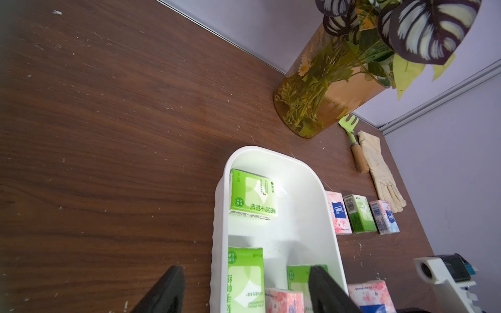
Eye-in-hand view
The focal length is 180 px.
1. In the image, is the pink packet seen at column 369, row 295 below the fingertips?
Yes
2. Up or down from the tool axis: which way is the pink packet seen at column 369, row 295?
Down
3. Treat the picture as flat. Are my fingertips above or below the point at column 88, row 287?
Above
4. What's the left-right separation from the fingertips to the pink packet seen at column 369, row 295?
Right: 17.0 centimetres
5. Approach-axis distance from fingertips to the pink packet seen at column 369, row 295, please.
8.6 centimetres
